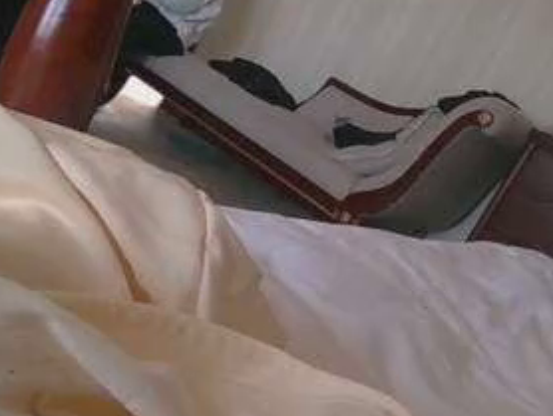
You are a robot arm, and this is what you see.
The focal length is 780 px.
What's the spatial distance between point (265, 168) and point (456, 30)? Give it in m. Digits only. 1.16
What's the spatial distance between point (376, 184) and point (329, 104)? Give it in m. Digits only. 0.96
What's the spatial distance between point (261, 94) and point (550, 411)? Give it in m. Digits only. 3.51
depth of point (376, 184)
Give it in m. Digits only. 3.10
